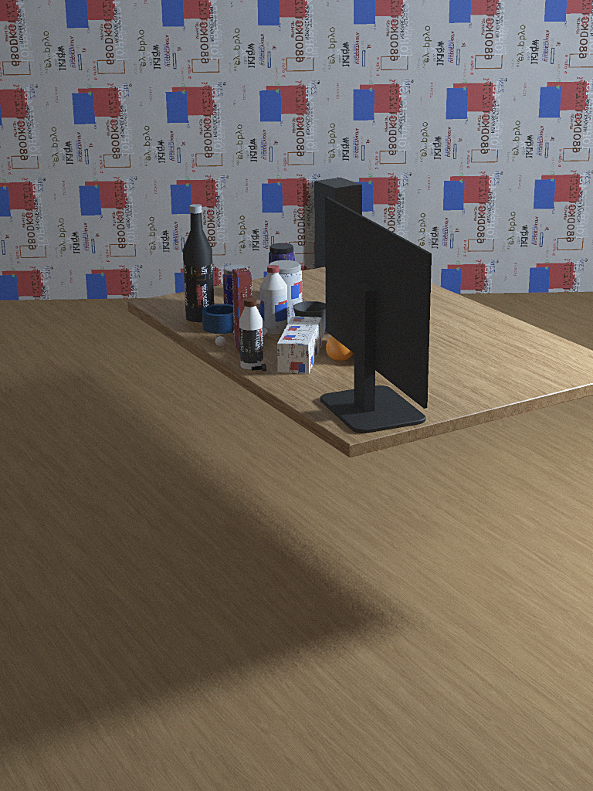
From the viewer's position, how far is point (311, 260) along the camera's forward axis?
5.662 m

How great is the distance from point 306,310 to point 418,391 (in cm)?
77.9

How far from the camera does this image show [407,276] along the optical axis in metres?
2.513

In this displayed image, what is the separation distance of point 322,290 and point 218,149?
2.055 meters

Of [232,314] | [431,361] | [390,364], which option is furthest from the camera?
[232,314]

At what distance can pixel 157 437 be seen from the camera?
14.047ft

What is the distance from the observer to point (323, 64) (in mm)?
5349

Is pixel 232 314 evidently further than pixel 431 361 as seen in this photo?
Yes

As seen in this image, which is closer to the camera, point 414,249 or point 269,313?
point 414,249

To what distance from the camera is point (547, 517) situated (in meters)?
3.713

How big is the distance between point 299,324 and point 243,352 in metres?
0.173

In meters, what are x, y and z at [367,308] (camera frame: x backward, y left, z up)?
(-2.668, -0.148, 0.180)

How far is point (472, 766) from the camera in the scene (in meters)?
2.678

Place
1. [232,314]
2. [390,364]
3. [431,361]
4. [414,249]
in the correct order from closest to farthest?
[414,249] < [390,364] < [431,361] < [232,314]

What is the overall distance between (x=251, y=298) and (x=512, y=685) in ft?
3.523

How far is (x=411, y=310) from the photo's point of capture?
99.20 inches

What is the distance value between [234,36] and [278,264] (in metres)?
2.300

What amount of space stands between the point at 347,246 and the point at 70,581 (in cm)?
125.1

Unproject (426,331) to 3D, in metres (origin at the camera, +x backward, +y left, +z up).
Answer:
(-2.472, -0.250, 0.122)

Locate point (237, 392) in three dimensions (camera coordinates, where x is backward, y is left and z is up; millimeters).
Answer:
(-4655, 214, 13)

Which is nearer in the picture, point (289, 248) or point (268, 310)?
point (268, 310)

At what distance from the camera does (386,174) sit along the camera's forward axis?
217.49 inches

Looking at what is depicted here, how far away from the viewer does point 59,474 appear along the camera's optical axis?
4.022 meters
